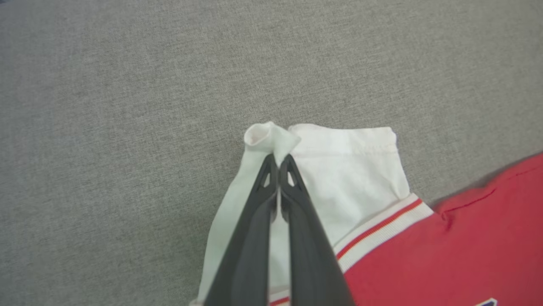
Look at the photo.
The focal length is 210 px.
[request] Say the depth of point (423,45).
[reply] 16.3 centimetres
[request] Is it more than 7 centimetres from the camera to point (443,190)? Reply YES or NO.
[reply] YES
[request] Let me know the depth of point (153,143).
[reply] 13.5 centimetres
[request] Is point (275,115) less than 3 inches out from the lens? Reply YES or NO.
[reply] NO
